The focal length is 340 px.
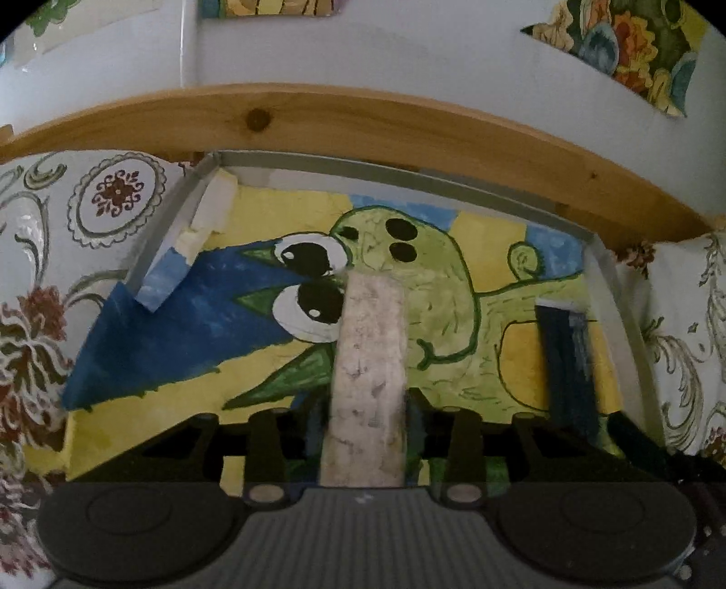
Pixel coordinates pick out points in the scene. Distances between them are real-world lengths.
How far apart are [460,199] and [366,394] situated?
0.616 feet

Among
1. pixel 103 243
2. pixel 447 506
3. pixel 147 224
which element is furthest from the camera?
pixel 147 224

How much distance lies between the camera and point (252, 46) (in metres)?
0.22

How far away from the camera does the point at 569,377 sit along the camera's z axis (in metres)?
0.20

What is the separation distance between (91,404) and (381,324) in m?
0.16

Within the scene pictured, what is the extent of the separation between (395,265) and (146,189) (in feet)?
0.61

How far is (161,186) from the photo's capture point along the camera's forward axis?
0.19 m

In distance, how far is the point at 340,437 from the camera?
138mm

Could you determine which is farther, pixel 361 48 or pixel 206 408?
pixel 361 48

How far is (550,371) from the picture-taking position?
202 millimetres

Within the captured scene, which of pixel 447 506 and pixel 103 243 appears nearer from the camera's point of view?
pixel 447 506

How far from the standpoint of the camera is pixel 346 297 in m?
0.18

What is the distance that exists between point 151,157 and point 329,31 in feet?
0.59

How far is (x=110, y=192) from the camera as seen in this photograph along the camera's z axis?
0.537 feet

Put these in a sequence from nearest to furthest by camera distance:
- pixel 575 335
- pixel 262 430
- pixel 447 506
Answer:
1. pixel 447 506
2. pixel 262 430
3. pixel 575 335

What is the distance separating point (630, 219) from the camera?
0.821ft

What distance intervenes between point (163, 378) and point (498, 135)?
28.3cm

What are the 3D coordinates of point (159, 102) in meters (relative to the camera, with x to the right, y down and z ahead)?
(-0.166, -0.171, 0.191)

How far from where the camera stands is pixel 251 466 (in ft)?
0.23

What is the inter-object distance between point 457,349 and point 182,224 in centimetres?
20.3

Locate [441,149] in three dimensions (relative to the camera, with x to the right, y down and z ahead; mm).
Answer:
(58, -128, 233)

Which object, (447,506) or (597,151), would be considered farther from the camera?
(597,151)

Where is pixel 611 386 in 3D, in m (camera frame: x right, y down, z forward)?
(0.192, 0.056, 0.208)
